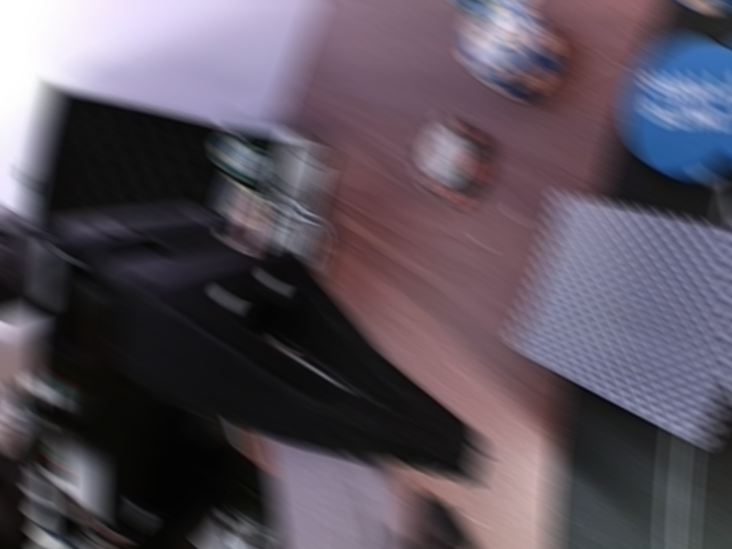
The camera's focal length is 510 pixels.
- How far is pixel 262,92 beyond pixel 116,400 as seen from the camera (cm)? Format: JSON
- {"answer_cm": 44.5}
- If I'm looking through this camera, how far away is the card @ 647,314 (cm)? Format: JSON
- {"answer_cm": 14.4}
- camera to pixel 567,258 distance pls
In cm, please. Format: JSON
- {"answer_cm": 17.7}
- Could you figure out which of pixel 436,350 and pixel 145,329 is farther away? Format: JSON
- {"answer": "pixel 436,350"}
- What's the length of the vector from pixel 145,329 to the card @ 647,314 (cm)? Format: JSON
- {"answer_cm": 14.3}
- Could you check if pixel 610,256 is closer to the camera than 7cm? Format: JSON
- {"answer": false}
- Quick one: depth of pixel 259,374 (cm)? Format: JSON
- {"answer_cm": 9.7}
